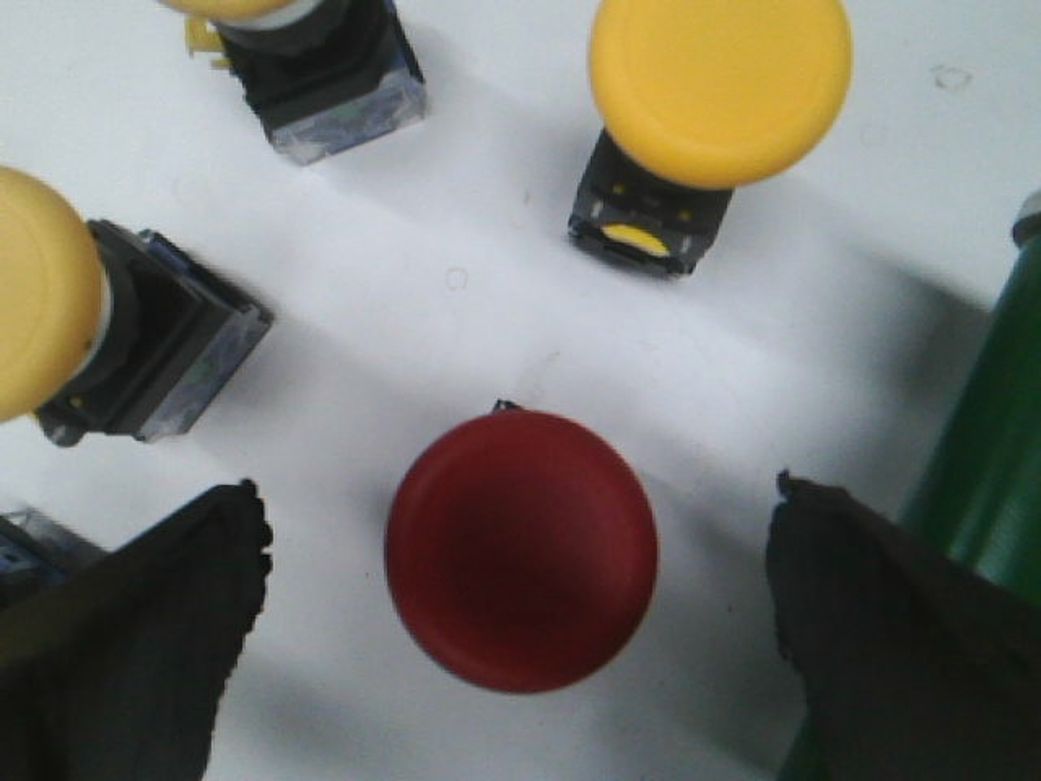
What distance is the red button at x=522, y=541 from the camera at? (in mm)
~110mm

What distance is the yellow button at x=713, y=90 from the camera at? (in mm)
~115mm

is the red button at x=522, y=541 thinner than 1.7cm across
no

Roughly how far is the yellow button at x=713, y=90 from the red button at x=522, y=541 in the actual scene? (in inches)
~2.7in

